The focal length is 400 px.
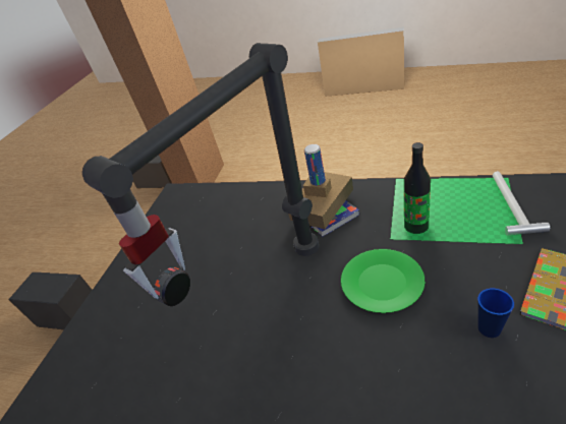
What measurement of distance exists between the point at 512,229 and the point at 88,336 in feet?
4.29

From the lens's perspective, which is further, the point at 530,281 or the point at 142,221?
the point at 530,281

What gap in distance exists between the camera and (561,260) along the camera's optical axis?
41.86 inches

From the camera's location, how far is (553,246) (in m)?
1.12

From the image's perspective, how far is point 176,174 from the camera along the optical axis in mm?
2685

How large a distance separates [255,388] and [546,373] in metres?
0.66

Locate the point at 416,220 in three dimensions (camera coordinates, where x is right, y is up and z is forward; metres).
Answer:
(0.407, -0.025, 1.224)

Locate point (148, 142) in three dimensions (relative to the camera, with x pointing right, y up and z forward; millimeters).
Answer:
(-251, 129, 749)

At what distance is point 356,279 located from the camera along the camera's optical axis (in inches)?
45.95

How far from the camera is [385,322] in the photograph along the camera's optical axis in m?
1.05

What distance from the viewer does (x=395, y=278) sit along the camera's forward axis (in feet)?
3.75

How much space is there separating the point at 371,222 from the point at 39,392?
1106 millimetres

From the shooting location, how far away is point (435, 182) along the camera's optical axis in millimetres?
1431

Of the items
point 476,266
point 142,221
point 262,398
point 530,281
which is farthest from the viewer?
point 476,266

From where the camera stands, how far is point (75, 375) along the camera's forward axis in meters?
1.12

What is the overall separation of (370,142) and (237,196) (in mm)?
1569
